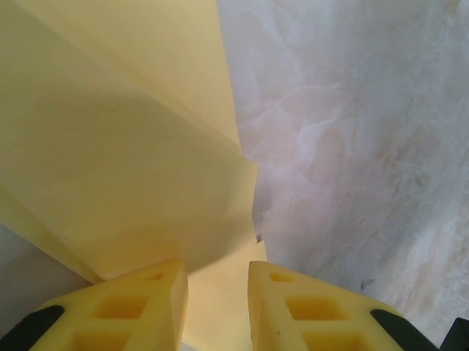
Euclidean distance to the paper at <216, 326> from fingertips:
2.6 centimeters
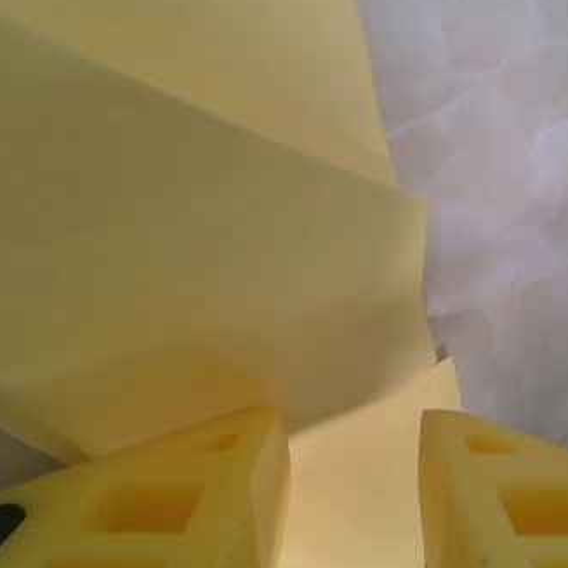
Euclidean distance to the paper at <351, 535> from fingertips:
2.4 centimeters
